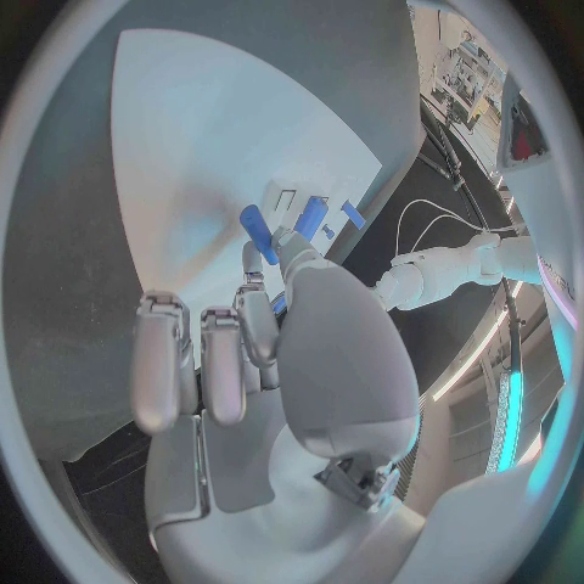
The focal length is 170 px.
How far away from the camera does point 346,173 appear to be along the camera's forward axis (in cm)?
20.2

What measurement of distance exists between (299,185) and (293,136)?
0.051 metres

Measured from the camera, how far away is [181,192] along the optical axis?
0.083 m

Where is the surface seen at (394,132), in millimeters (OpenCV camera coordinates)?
(201, -237, 210)

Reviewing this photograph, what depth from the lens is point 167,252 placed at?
0.335ft

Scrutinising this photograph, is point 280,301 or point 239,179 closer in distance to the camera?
point 239,179

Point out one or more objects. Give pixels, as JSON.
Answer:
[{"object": "small blue cylindrical peg", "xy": [257, 226]}]

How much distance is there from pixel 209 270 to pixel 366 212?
47.1 cm

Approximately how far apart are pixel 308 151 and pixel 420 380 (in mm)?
1327

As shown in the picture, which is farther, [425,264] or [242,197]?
[425,264]

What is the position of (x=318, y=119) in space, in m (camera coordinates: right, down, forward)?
(0.027, -0.118, 0.111)

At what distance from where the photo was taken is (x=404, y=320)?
2.845 feet

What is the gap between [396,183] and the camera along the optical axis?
48.5cm

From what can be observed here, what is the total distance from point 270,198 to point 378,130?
204mm

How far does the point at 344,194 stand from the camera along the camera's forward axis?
24.4 centimetres

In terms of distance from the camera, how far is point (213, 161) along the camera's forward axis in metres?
0.084

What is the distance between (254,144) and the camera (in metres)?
0.095
